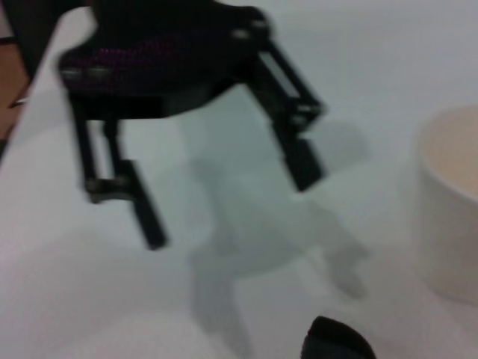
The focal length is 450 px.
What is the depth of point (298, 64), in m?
0.430
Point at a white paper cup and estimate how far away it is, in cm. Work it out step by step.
Pixel: (458, 149)
Opposite edges: (447, 113), (447, 295)
Span in the image = 295 - 113 = 182 px
Actual span: about 9.9 cm
Distance = focal length * actual span / span in the image = 450 * 9.9 / 182 = 24.5 cm
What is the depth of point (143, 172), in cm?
33.5
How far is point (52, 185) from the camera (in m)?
0.330
